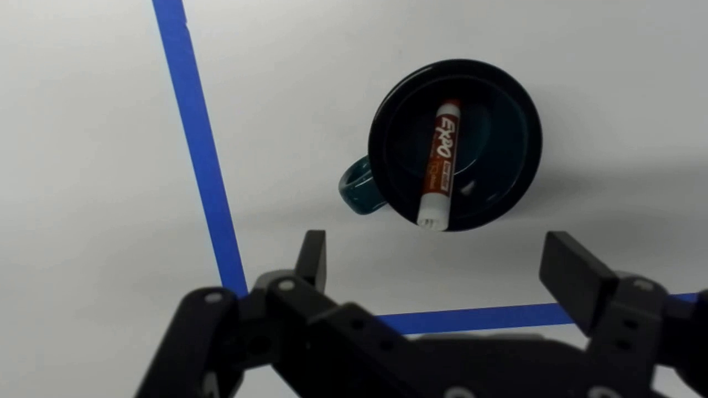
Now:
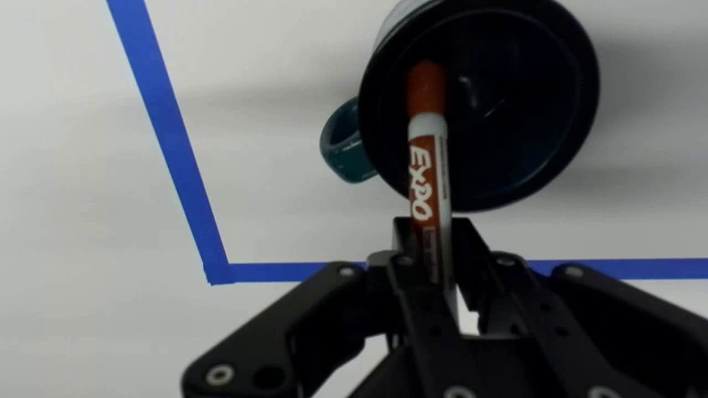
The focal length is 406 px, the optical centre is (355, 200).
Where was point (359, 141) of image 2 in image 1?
[371, 178]
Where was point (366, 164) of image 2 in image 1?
[377, 196]
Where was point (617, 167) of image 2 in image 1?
[585, 205]
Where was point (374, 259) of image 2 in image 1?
on the gripper
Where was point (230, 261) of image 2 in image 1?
hidden
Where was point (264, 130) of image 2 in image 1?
[294, 192]
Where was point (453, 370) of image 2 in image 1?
on the gripper
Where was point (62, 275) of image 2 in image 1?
[112, 339]
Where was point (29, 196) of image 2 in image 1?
[97, 263]
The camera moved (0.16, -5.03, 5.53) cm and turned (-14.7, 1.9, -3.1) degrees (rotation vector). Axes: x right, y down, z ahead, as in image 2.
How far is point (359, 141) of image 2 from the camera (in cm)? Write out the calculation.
Match in image 1: (371, 178)
Lens distortion: small
With the camera's turn undone = (371, 178) rotated by (14.7, -1.9, 3.1) degrees = (362, 70)
Disparity in y = 70 - 141 = -71 px
Pixels from centre = 70 - 200 = -130 px
Depth = (focal length × move down - pixels from centre × move ahead) / disparity = (406 × (-5.03) - (-130) × 5.53) / (-71) = (-2042.18 - (-718.9)) / (-71) = -1323.28 / (-71) = 18.6 cm
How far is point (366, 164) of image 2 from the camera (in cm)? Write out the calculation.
Match in image 1: (377, 196)
Lens distortion: small
With the camera's turn undone = (377, 196) rotated by (14.7, -1.9, 3.1) degrees = (367, 90)
Disparity in y = 90 - 164 = -74 px
Pixels from centre = 90 - 200 = -110 px
Depth = (focal length × move down - pixels from centre × move ahead) / disparity = (406 × (-5.03) - (-110) × 5.53) / (-74) = (-2042.18 - (-608.3)) / (-74) = -1433.88 / (-74) = 19.4 cm
